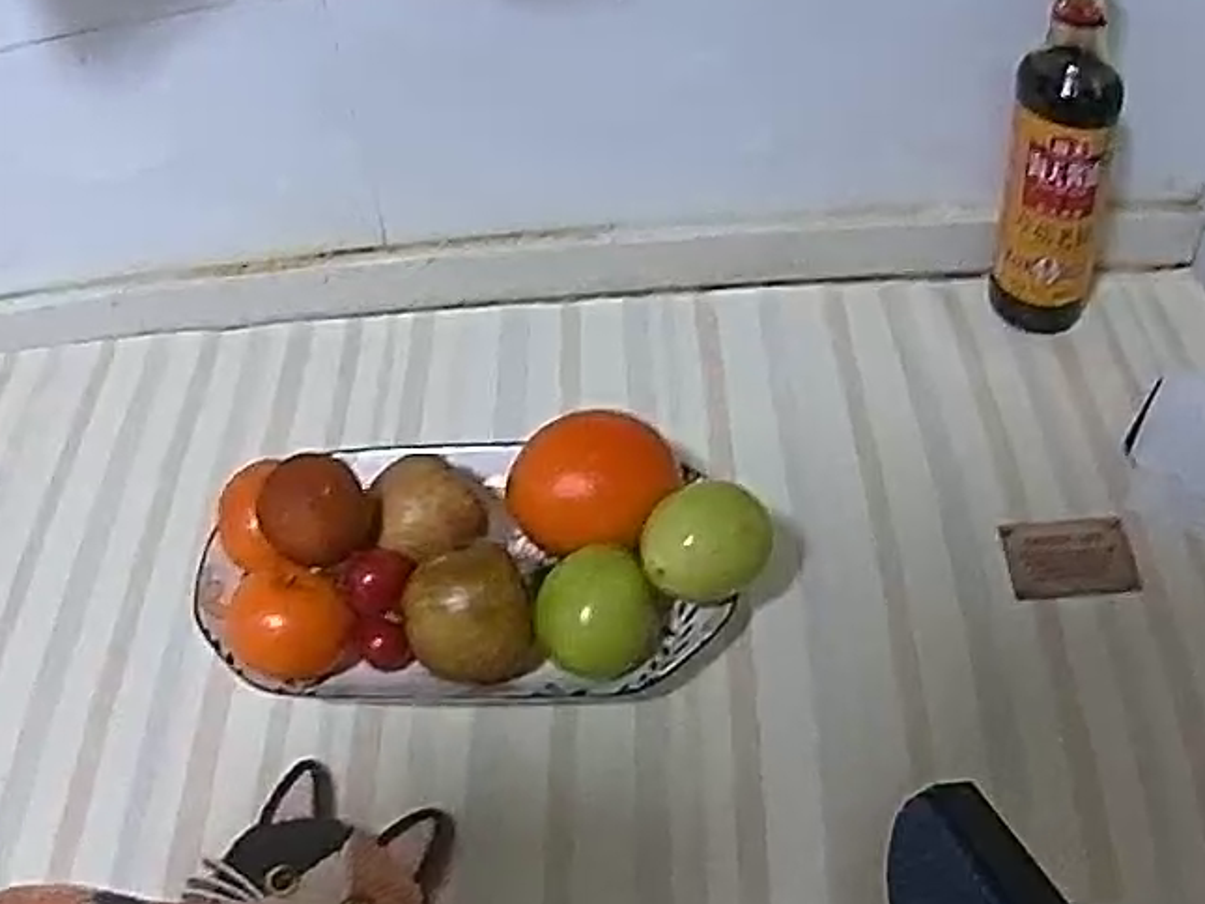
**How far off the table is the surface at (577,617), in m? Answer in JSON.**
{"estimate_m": 0.054}

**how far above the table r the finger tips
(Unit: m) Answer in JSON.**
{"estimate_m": 0.357}

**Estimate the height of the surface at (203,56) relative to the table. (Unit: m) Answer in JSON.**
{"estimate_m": 0.197}

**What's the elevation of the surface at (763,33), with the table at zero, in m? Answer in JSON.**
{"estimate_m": 0.172}

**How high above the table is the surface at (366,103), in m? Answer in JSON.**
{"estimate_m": 0.149}

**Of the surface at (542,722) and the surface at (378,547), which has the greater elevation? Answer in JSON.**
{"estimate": "surface at (378,547)"}

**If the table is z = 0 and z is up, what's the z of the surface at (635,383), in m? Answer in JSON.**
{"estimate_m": 0.000}

